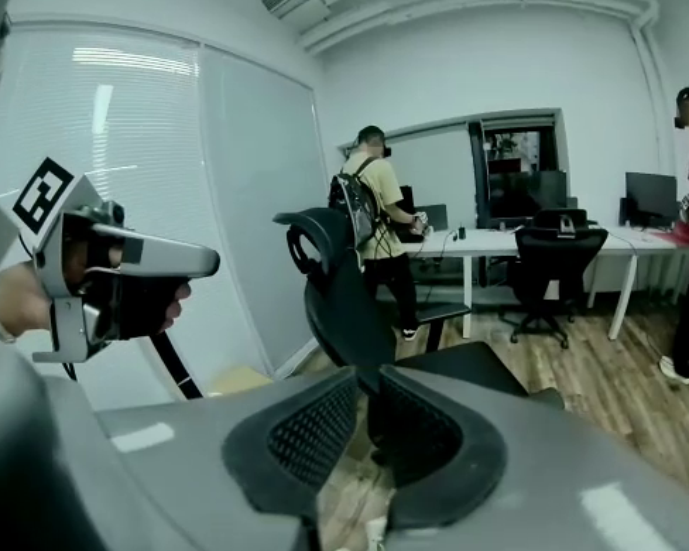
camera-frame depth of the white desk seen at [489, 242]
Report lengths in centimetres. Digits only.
131
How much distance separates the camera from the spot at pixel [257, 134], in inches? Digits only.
52
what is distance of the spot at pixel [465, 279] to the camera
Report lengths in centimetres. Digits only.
137
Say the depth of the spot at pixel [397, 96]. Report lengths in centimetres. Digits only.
165
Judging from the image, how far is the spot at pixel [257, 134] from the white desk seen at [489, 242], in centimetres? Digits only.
184
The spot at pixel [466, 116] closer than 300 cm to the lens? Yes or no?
Yes
